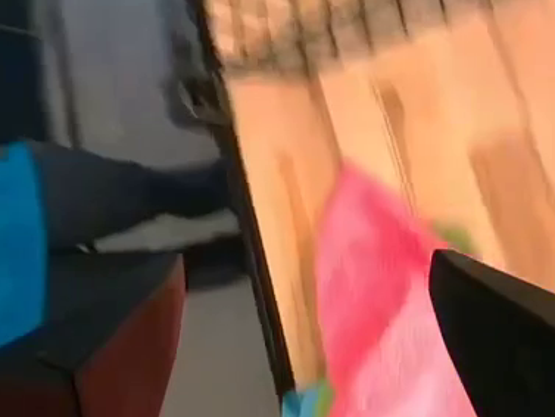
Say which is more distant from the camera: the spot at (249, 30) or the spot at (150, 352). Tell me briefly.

The spot at (249, 30) is deeper.

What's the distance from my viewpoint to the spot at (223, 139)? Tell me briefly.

The depth is 0.444 metres.

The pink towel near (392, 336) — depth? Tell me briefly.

Its depth is about 0.306 metres.

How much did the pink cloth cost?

Can't tell from a photo.

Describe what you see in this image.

A blurry, tilted view shows a wooden surface with a bright pink cloth-like item lying on it, along with bits of green and blue near it. Dark gripper parts come in at the lower edges. On the left, past the dark edge of the wooden surface, there is a grey area with dark shapes and a bright blue patch.

